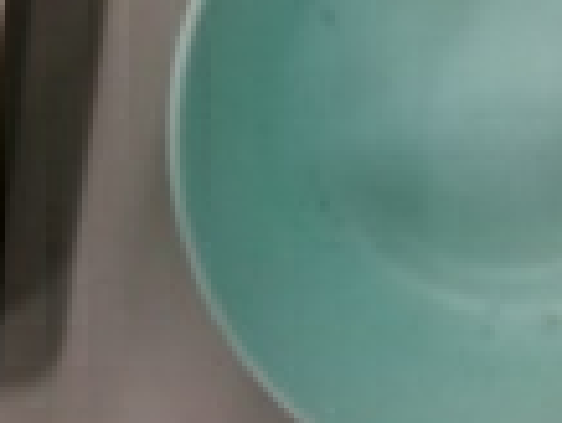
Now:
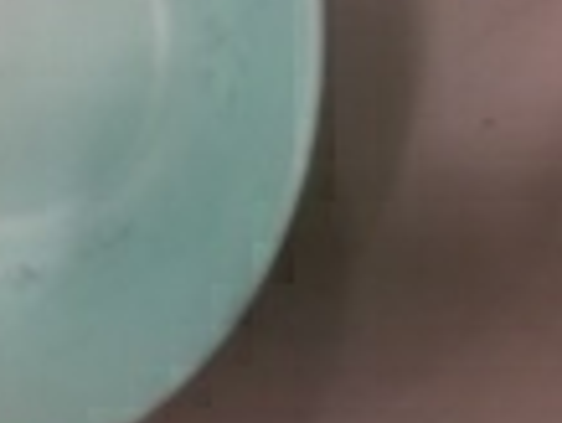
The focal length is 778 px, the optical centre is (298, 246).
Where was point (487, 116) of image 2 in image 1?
out of view
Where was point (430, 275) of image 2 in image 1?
out of view
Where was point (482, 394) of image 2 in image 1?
out of view
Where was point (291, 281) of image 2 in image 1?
out of view
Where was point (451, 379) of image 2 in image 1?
out of view
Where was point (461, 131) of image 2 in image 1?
out of view
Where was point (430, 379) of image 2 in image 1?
out of view
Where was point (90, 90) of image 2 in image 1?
out of view
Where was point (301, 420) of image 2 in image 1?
out of view
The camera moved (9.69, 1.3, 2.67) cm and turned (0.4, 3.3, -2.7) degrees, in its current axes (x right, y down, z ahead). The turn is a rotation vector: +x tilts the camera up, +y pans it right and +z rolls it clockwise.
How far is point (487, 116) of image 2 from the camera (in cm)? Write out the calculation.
Same point in image 1: out of view, so can't triangulate
Depth ≈ 14.2 cm
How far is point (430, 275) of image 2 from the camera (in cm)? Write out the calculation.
Same point in image 1: out of view, so can't triangulate
Depth ≈ 14.6 cm
